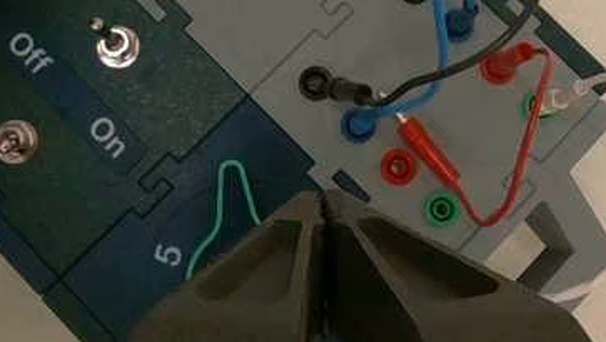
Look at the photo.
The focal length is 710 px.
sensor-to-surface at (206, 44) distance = 27.3 centimetres.
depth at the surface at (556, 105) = 27.3 centimetres.
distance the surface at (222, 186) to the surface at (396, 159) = 6.7 centimetres.
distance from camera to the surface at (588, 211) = 27.8 centimetres.
